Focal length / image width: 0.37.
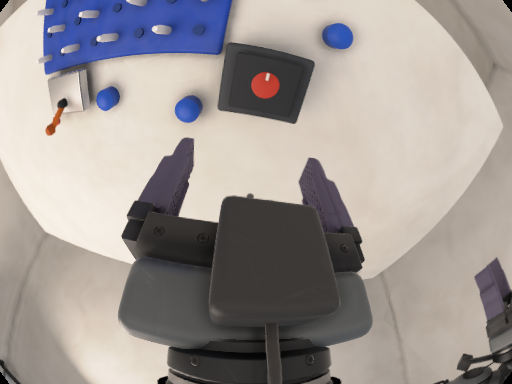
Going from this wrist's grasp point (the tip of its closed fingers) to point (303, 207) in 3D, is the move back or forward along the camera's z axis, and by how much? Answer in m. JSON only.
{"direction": "back", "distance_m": 0.097}

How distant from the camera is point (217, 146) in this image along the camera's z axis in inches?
15.93

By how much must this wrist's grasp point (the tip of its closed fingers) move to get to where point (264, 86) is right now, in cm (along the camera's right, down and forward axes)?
(1.7, -12.3, 8.2)

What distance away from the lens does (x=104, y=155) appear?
1.305 ft

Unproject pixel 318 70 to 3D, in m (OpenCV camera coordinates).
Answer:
(0.118, -0.229, 0.290)

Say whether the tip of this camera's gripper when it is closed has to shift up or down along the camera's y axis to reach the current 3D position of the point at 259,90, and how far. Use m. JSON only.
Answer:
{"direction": "up", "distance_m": 0.118}

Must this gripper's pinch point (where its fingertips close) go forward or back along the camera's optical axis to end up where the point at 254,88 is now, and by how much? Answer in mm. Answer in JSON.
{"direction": "forward", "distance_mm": 84}

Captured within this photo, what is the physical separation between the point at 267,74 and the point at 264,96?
34 millimetres

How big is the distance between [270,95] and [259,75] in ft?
0.112

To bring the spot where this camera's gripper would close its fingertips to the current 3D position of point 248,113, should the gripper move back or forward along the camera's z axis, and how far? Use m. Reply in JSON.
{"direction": "forward", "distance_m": 0.119}

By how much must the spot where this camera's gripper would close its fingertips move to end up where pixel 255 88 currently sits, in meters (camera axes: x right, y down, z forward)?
(0.004, -0.121, 0.084)

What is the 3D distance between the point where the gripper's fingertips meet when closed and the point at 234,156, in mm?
277

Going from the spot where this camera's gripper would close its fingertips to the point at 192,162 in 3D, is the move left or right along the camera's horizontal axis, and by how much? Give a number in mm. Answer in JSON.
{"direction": "left", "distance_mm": 48}

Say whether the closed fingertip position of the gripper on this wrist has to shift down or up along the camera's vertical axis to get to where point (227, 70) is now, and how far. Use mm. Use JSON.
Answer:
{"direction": "up", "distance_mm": 146}

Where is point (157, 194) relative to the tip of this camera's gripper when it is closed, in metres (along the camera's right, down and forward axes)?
(-0.047, 0.028, -0.066)

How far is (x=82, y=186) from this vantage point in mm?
469

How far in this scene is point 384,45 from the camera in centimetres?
23.3

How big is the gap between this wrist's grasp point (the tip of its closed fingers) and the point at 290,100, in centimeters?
15.6

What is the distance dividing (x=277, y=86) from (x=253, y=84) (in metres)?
0.034

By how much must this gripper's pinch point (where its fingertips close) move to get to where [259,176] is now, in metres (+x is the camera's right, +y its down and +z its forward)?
(0.013, -0.012, 0.308)
